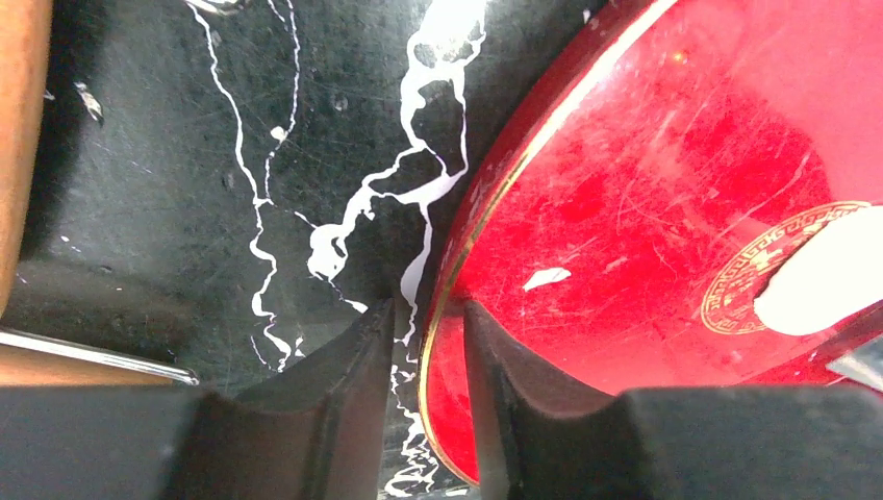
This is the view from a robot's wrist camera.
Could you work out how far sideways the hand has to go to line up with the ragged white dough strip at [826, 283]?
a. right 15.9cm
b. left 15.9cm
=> a
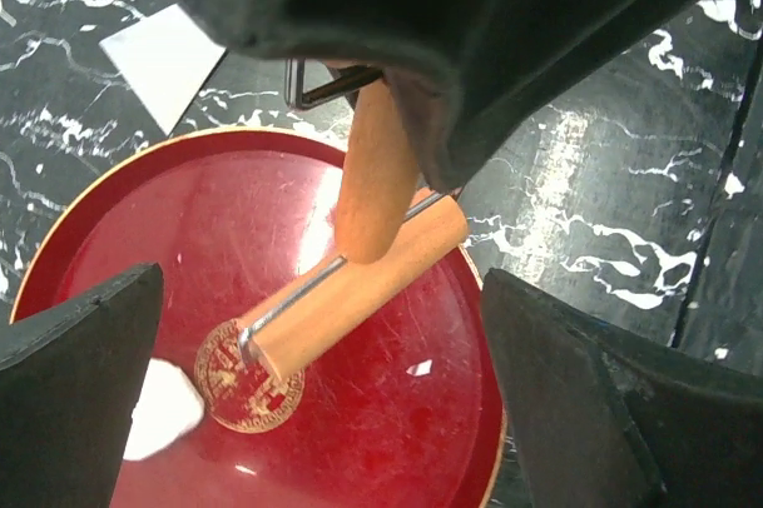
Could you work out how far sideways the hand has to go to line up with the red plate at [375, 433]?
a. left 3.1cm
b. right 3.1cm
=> b
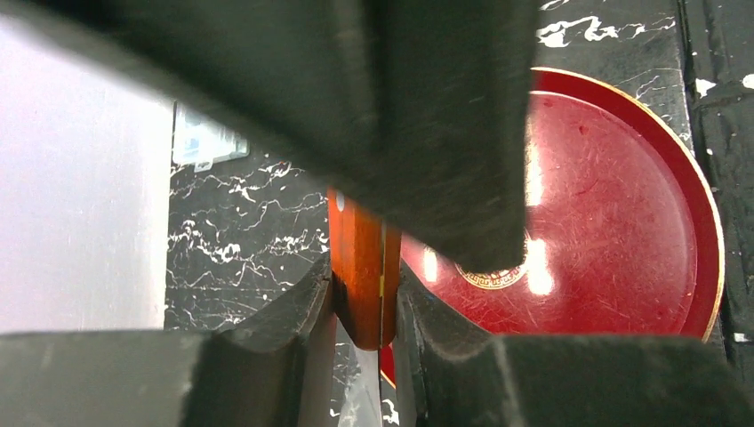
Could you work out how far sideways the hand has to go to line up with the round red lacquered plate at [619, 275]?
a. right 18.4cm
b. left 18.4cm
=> a
